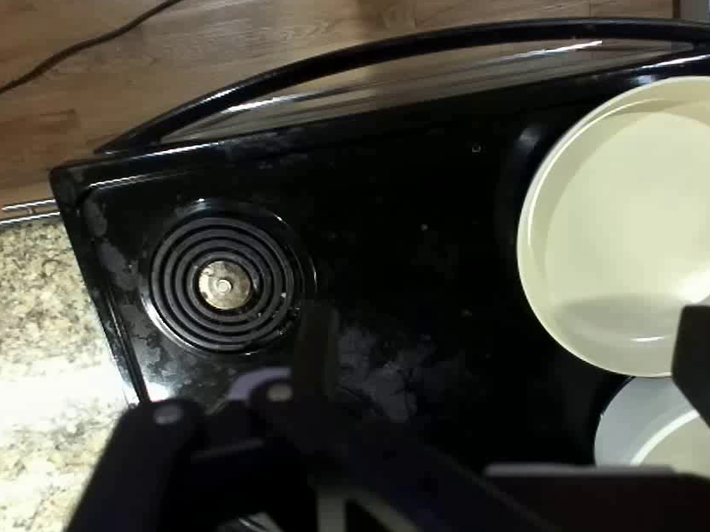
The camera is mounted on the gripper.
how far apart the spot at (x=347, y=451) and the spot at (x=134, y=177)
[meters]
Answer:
About 0.616 meters, straight-line.
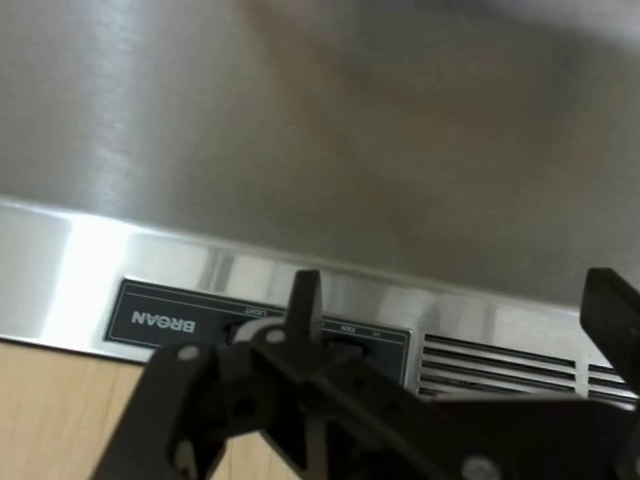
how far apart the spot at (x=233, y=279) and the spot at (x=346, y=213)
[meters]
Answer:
About 0.069 meters, straight-line.
